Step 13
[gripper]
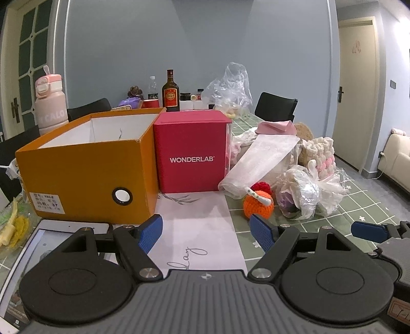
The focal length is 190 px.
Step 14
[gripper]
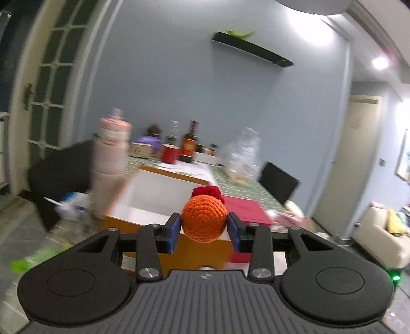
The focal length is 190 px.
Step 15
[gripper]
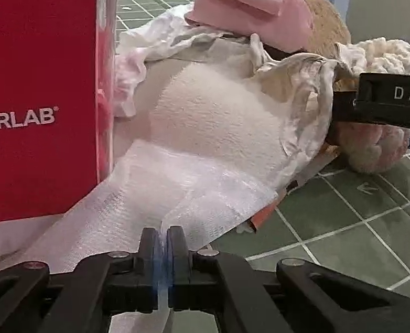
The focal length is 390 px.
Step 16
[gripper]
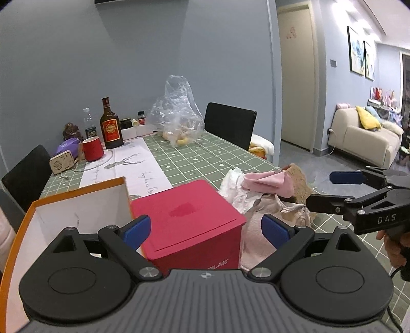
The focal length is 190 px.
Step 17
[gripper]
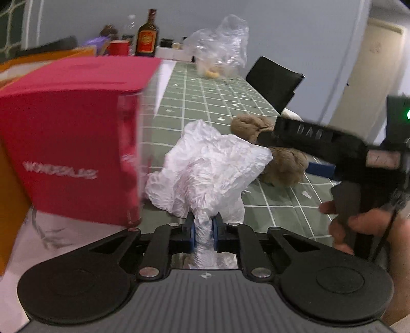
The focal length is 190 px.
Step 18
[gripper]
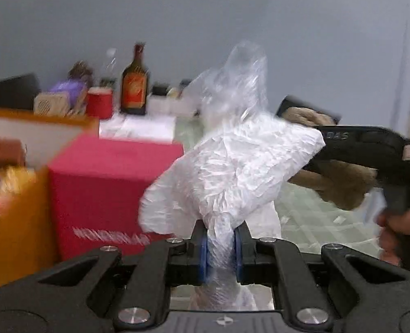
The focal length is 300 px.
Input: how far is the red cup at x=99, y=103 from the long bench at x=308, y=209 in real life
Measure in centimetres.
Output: ~69.5 cm.
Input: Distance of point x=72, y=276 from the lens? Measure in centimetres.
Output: ~8.3 cm.
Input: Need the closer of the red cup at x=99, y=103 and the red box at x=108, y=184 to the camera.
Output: The red box.
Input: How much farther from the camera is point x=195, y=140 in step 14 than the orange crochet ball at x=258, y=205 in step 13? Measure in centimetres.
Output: 90.1 cm.
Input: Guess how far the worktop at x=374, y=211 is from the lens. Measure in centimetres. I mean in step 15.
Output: ~23.8 cm.
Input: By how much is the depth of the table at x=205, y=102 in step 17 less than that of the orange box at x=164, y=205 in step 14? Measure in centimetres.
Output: 13.8 cm.
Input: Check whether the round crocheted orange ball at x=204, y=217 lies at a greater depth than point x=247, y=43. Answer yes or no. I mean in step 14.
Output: No.
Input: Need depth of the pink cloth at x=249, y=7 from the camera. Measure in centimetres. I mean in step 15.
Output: ~25.9 cm.
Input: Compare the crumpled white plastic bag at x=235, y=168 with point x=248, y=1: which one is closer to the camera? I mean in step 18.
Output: The crumpled white plastic bag at x=235, y=168.
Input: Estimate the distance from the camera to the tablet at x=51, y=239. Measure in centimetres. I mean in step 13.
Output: ~19.4 cm.
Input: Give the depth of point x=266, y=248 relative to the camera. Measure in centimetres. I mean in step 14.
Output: ~7.8 cm.
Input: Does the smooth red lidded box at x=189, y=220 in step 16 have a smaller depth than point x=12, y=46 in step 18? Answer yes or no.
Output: Yes.
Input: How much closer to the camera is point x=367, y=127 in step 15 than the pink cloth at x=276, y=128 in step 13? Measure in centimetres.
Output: 14.2 cm.
